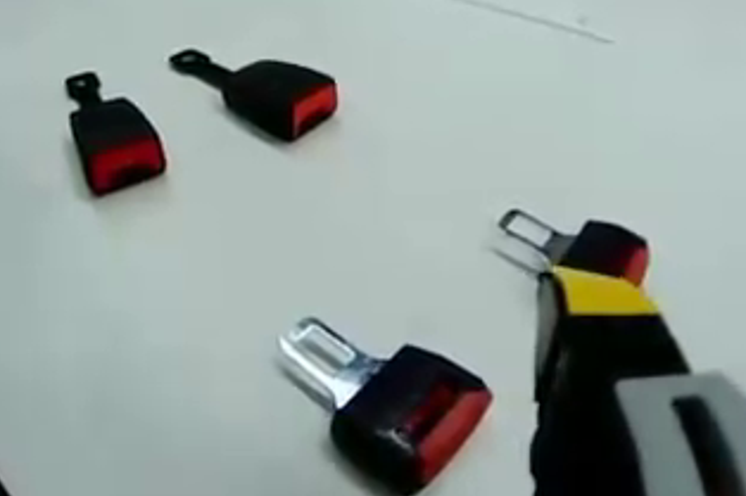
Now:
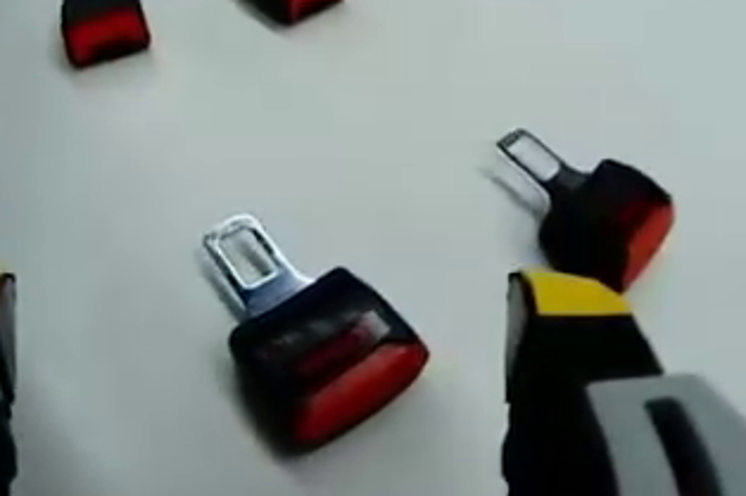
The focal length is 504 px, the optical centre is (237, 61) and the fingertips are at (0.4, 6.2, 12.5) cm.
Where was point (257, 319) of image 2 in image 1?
[353, 398]
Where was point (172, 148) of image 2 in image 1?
[215, 266]
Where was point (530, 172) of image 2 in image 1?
[529, 242]
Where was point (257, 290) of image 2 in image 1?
[339, 377]
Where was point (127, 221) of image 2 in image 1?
[194, 338]
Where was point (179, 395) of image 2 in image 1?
[287, 480]
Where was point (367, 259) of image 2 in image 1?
[417, 334]
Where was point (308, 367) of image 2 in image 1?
[408, 425]
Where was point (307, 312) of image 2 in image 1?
[393, 383]
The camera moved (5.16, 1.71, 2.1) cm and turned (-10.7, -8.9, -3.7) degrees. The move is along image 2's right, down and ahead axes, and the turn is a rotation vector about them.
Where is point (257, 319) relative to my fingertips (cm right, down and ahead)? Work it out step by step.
In image 1: (353, 398)
Lens distortion: too large to triangulate
Depth ≈ 13.3 cm
Right of the camera ≈ 0.6 cm
Down from the camera ≈ 7.5 cm
From the fingertips = (right, down, depth) - fingertips = (0.6, 7.5, 13.3) - (0.4, 6.2, 12.5) = (0.2, 1.3, 0.8) cm
If I closed now, would that point be between the fingertips? maybe
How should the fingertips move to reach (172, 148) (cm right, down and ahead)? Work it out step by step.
In image 1: (215, 266)
Lens distortion: small
Without the rotation = (215, 266) rotated by (10.7, 8.9, 3.7) degrees = (283, 164)
Shift in x = 283 - 172 = 111 px
Pixels from centre = 283 - 237 = 46 px
Depth = (focal length * move right - pixels from centre * move ahead) / shift = (504 * 5.16 - 46 * 2.1) / 111 = (2600.64 - 96.6) / 111 = 2504.04 / 111 = 22.6 cm
Right of the camera = (x - centre x) * depth / focal length = (172 - 237) * 22.6 / 504 = -2.9 cm
Down from the camera = (y - centre y) * depth / focal length = (148 - 61) * 22.6 / 504 = 3.9 cm
From the fingertips = (right, down, depth) - fingertips = (-2.9, 3.9, 22.6) - (0.4, 6.2, 12.5) = (-3.3, -2.3, 10.1) cm
If I closed now, would that point be between the fingertips? no
